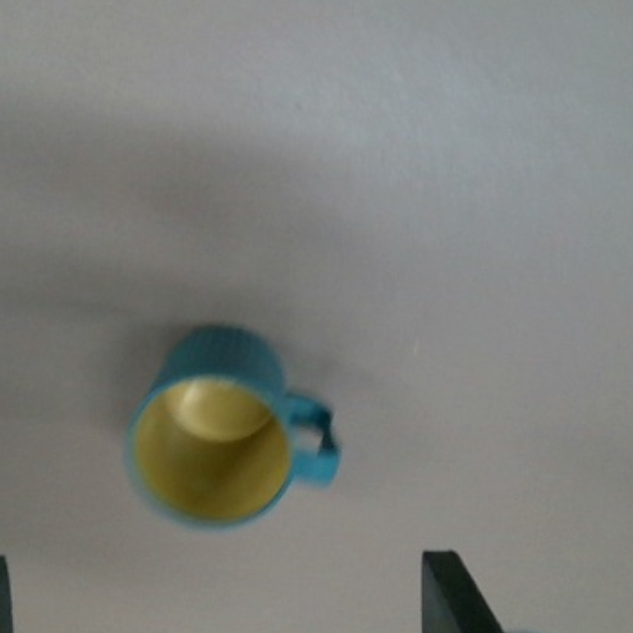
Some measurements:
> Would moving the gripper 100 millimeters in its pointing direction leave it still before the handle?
yes
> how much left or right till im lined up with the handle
right 42 millimeters
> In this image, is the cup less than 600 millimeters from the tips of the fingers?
yes
